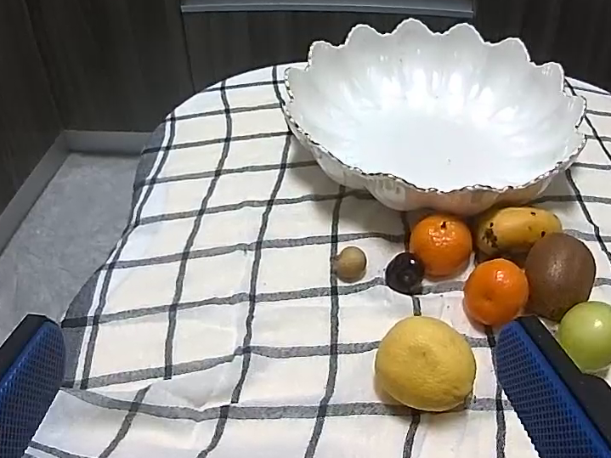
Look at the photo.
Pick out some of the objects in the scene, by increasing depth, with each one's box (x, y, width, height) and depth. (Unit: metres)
1. yellow lemon: [375, 316, 101, 96]; 0.274 m
2. brown kiwi: [523, 233, 74, 88]; 0.321 m
3. dark purple fruit: [385, 252, 39, 44]; 0.366 m
4. yellow mango: [472, 206, 90, 49]; 0.366 m
5. white scalloped bowl: [283, 19, 302, 196]; 0.547 m

